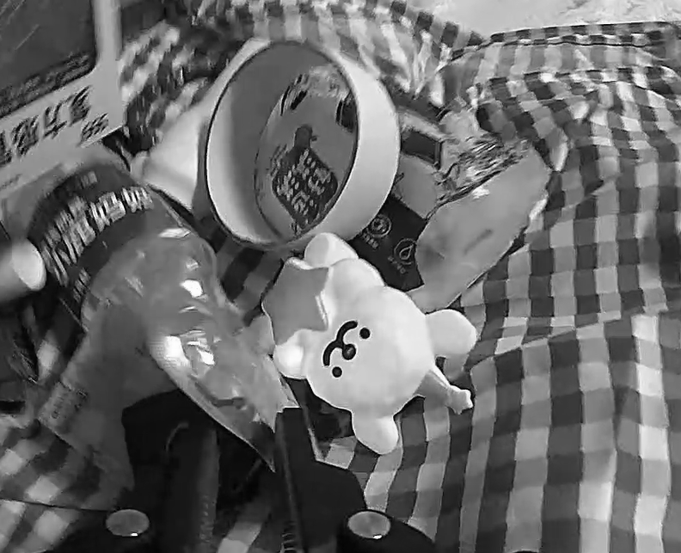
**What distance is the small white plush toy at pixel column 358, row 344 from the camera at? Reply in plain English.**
The depth of the small white plush toy at pixel column 358, row 344 is 16.6cm.

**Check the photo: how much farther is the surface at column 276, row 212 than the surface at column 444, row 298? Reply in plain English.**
Depth-wise, the surface at column 276, row 212 exceeds the surface at column 444, row 298 by 3.5cm.

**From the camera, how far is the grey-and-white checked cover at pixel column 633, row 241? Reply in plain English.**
The camera's distance to the grey-and-white checked cover at pixel column 633, row 241 comes out to 18.7cm.

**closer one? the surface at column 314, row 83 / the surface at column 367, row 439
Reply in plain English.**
From the camera's viewpoint, the closer of the surface at column 314, row 83 and the surface at column 367, row 439 is the surface at column 367, row 439.

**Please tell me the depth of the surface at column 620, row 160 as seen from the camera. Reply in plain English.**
The camera sees the surface at column 620, row 160 at a depth of 20.1cm.

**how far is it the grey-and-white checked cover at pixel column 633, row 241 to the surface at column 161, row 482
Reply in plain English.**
The actual distance between the grey-and-white checked cover at pixel column 633, row 241 and the surface at column 161, row 482 is close to 18.6cm.

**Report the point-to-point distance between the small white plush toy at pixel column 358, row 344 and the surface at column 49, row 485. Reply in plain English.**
A string stretched from the small white plush toy at pixel column 358, row 344 to the surface at column 49, row 485 would measure 12.2cm.

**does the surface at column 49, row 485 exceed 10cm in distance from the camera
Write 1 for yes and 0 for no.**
1

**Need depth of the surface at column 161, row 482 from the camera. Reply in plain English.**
Seen from the camera, the surface at column 161, row 482 lies at a depth of 8.5cm.

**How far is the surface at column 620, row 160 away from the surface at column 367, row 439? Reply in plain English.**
From the surface at column 620, row 160 to the surface at column 367, row 439 it is 15.5cm.

